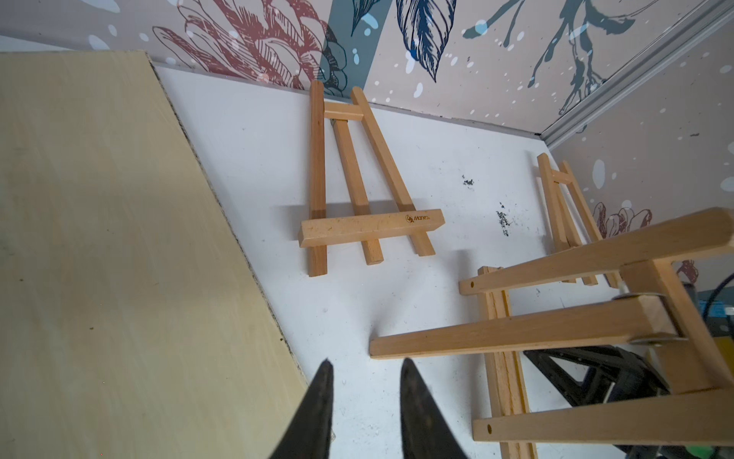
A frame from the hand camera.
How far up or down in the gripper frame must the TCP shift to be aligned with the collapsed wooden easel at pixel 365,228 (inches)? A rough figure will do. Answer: For the arm to point straight at the collapsed wooden easel at pixel 365,228, its up/down shift in the gripper frame is 2 in down.
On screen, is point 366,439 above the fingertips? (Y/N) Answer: N.
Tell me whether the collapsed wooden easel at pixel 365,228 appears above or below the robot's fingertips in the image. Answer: In the image, the collapsed wooden easel at pixel 365,228 is above the robot's fingertips.
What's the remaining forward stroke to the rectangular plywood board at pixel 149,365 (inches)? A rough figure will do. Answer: 3 in along the approach axis.
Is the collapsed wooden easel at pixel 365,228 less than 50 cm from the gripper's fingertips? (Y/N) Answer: Y.
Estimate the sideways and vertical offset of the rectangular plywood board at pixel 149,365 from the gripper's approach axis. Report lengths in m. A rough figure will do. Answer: Move the gripper 0.17 m to the left and 0.09 m down.
